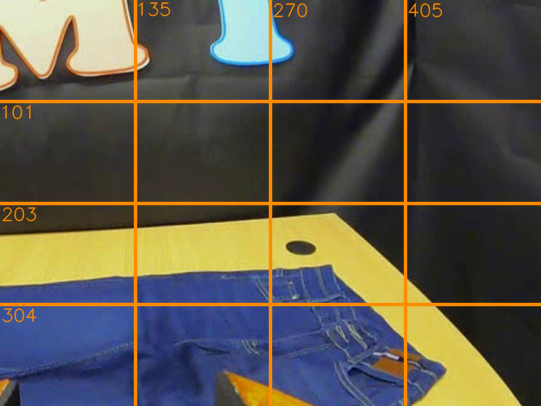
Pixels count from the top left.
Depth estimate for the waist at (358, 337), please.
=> Somewhere near 46.3 centimeters.
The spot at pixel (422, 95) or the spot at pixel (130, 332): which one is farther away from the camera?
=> That's the spot at pixel (422, 95).
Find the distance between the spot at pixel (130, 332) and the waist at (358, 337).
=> Just about 28.4 centimeters.
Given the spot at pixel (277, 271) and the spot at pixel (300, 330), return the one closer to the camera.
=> The nearer one is the spot at pixel (300, 330).
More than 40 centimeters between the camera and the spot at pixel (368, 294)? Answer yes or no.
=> Yes.
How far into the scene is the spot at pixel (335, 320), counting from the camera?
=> Approximately 49.2 centimeters.
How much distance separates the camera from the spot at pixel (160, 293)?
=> The depth is 51.9 centimeters.
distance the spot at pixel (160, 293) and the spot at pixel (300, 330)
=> Around 20.3 centimeters.
